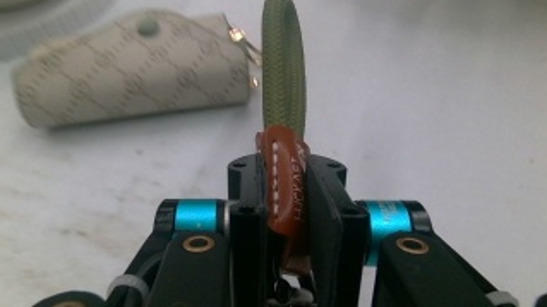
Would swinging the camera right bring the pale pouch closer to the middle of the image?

No.

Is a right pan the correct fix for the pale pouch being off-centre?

No.

